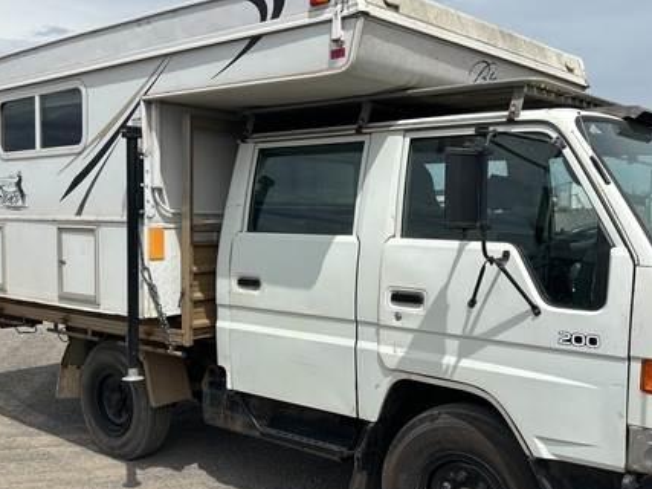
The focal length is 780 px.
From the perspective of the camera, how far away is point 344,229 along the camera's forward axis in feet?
14.3

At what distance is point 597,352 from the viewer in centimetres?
334

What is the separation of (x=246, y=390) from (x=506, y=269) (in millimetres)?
1999

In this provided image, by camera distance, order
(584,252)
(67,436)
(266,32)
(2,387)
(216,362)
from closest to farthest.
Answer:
(584,252)
(266,32)
(216,362)
(67,436)
(2,387)

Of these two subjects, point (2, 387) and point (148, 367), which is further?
point (2, 387)

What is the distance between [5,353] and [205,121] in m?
6.16

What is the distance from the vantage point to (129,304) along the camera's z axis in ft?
16.4

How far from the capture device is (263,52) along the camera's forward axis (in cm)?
441

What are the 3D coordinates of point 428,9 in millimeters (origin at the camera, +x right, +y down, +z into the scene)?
(563, -1285, 4285)

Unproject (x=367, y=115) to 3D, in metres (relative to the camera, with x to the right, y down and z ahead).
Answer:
(0.23, -0.72, 4.35)

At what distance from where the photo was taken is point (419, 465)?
13.0ft

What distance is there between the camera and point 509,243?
369cm

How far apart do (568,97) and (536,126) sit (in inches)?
24.0

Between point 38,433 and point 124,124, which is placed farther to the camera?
point 38,433

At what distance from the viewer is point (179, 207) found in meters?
5.14

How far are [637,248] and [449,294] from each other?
94cm

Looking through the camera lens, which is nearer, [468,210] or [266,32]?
[468,210]

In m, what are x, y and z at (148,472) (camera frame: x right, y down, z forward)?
(-1.27, 1.63, 5.56)

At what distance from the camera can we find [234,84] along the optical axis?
15.0 feet

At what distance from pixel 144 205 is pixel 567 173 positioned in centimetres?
275

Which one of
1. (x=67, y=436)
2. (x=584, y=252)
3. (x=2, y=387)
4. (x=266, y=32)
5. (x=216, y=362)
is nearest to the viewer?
(x=584, y=252)

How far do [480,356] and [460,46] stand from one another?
6.01 feet

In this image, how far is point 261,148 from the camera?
495 cm
